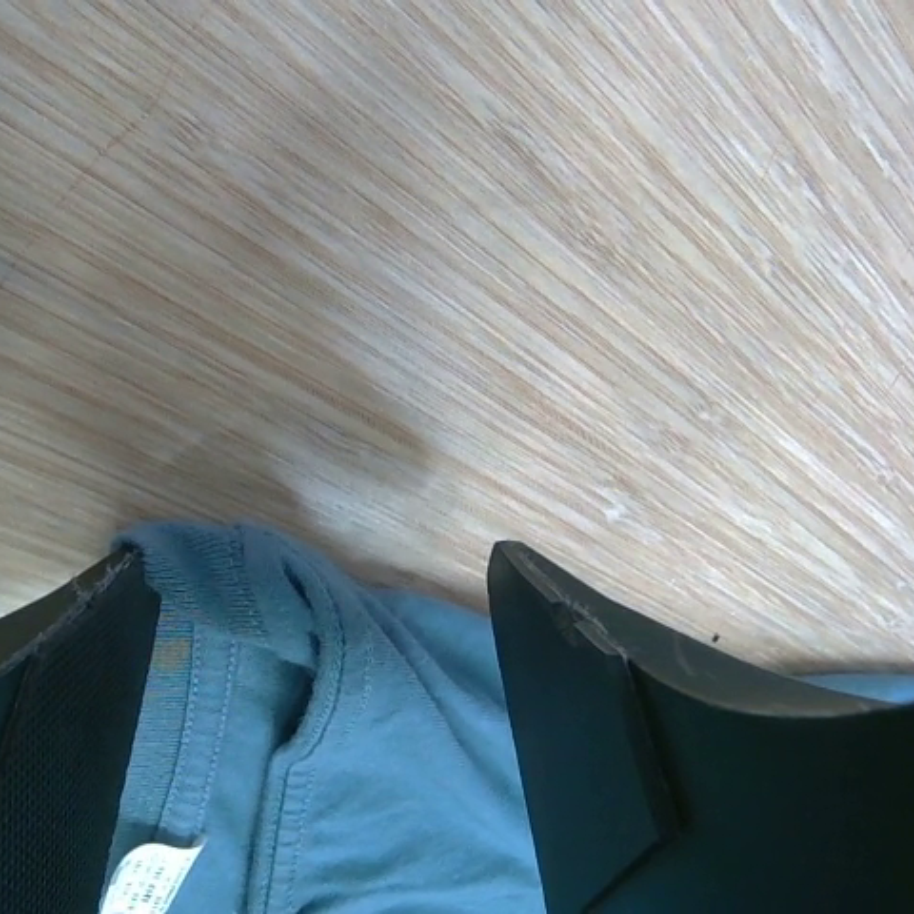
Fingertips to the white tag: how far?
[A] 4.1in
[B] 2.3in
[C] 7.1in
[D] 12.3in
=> [A]
